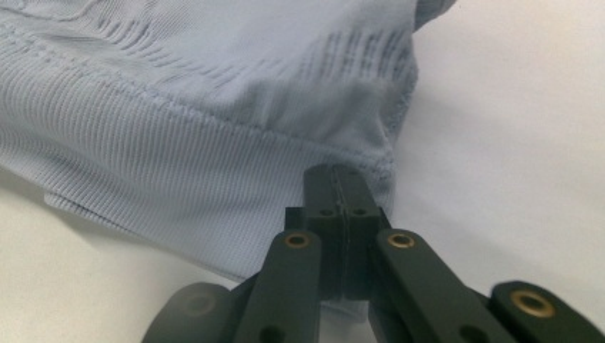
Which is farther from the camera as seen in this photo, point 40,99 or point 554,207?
point 554,207

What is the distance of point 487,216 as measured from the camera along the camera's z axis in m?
0.12

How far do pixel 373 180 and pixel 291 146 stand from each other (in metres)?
0.03

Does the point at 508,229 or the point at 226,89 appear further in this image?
the point at 508,229

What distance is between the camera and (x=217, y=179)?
100 millimetres

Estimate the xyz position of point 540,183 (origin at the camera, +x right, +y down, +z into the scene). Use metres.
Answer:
(0.095, 0.005, 0.123)

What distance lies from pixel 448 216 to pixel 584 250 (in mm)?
46

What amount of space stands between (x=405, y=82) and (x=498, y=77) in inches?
3.26

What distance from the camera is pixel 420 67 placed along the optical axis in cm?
15.8

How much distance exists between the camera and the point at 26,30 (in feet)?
0.41

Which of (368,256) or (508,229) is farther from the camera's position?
(508,229)

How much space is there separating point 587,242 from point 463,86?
3.21 inches

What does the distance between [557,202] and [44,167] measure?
191 millimetres

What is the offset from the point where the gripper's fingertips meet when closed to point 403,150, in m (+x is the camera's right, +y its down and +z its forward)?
(0.035, -0.015, 0.021)

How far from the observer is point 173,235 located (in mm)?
97

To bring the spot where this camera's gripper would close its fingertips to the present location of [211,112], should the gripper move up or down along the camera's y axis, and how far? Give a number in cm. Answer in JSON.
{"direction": "up", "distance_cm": 2.4}

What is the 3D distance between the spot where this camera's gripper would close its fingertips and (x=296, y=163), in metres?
0.02

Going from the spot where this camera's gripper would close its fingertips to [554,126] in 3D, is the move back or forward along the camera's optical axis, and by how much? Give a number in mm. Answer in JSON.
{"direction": "forward", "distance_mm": 24}

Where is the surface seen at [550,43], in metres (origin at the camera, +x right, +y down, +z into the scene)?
(0.131, -0.067, 0.163)

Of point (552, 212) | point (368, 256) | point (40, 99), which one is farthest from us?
point (552, 212)

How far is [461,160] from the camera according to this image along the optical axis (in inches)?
5.11

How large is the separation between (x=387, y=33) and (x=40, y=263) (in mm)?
145

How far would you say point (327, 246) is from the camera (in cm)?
7.5

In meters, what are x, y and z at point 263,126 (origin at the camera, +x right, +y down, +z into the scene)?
(-0.012, -0.014, 0.095)

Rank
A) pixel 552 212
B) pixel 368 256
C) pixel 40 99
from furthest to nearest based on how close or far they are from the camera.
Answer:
pixel 552 212, pixel 40 99, pixel 368 256

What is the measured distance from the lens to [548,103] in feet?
0.47

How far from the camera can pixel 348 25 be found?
0.09m
